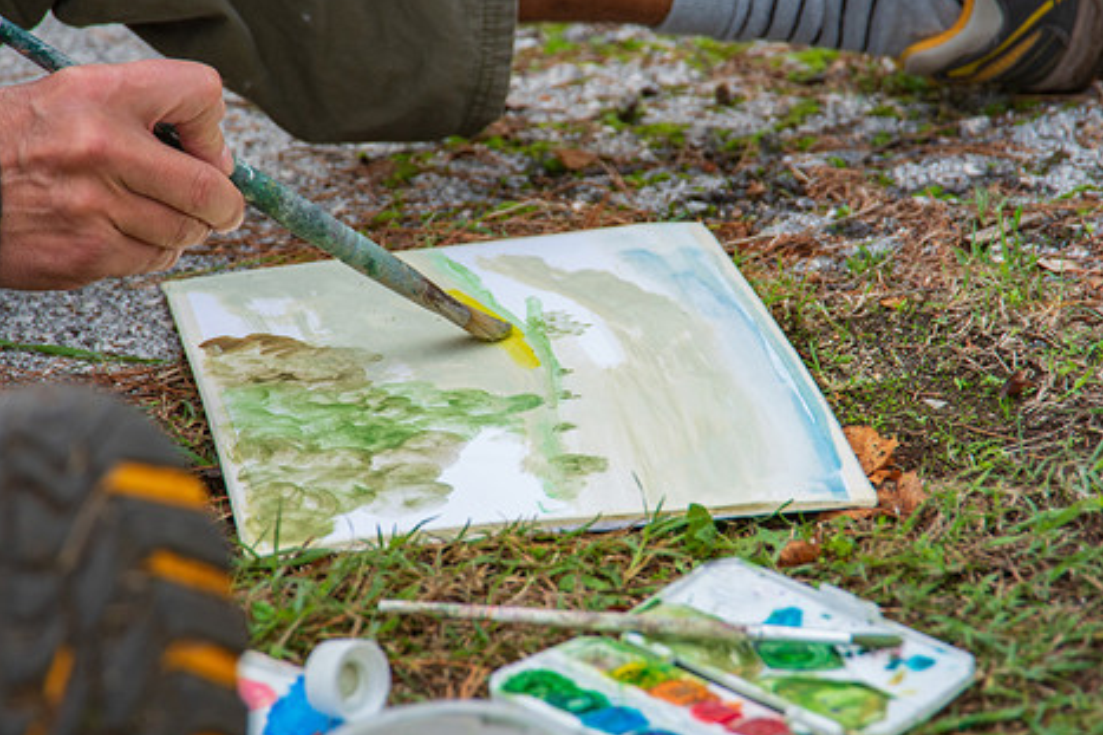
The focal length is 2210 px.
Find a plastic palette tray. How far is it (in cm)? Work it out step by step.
Position in the image: (747, 688)
Endpoints: (497, 693), (974, 670)
Span in pixels = sqrt((974 - 497)^2 + (693 - 670)^2) = 478 px
Actual span ≈ 18.1 cm
Distance from the camera = focal length * actual span / span in pixels = 2210 * 18.1 / 478 = 83.7 cm
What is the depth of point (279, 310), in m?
1.13
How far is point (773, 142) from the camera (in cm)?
135.6
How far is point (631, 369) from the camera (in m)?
1.07
